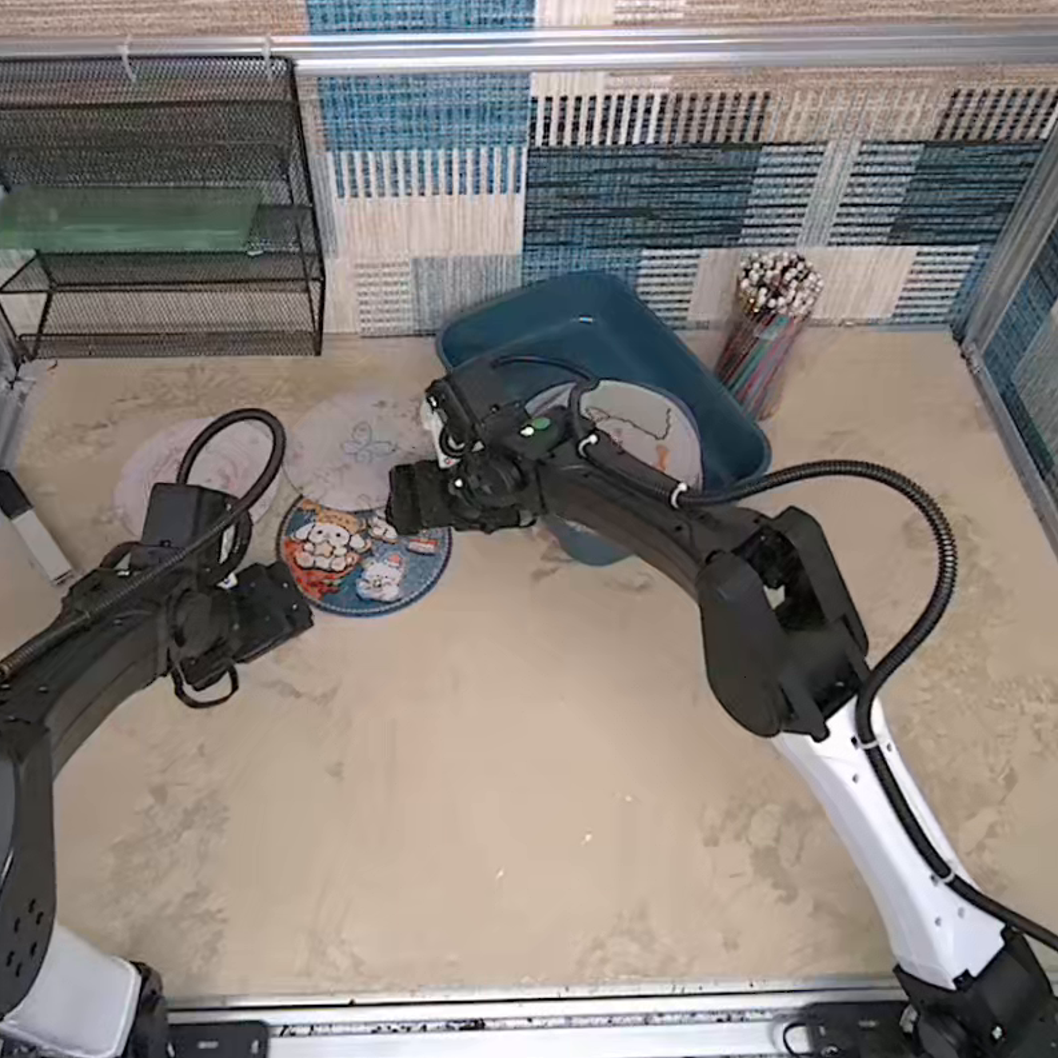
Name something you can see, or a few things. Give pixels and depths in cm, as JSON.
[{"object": "black wire shelf rack", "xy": [124, 214], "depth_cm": 102.7}, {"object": "green board on shelf", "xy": [32, 220], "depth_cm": 100.2}, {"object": "cup of colored pencils", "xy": [778, 288], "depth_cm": 102.7}]
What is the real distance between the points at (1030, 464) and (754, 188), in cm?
45.5
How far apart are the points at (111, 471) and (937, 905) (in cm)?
87.0
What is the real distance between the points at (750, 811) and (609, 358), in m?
0.543
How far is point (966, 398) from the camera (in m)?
1.182
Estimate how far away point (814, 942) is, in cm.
81.1
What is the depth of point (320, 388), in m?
1.193
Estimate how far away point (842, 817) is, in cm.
66.8
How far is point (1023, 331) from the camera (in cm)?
117.9
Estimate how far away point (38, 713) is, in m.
0.509
